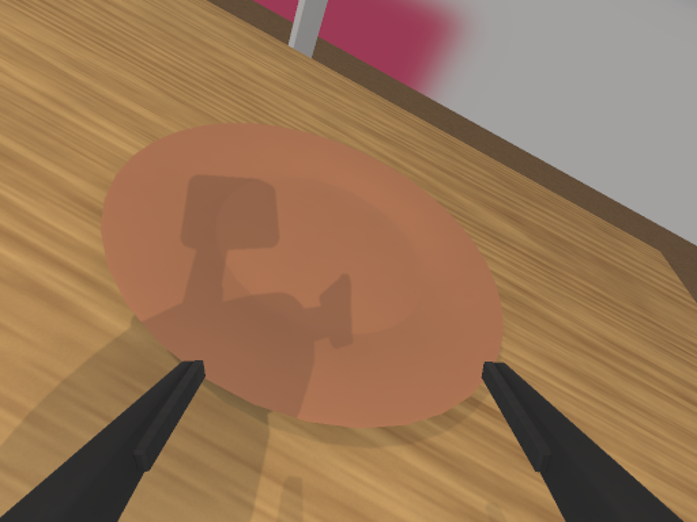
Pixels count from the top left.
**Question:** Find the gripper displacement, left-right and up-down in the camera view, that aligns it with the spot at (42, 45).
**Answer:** Go 24.9 cm to the left and 12.9 cm up.

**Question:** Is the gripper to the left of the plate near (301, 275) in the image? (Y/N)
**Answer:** N

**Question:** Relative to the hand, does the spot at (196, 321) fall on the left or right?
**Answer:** Left, that's it.

